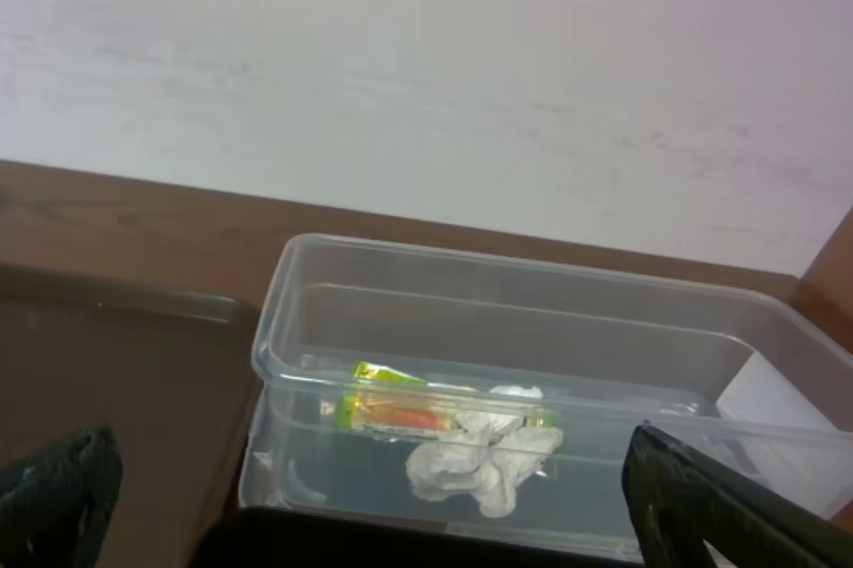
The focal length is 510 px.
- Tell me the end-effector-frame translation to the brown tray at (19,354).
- It's 22.7 cm left, 11.0 cm down and 20.9 cm forward.
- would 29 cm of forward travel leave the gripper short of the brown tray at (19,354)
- no
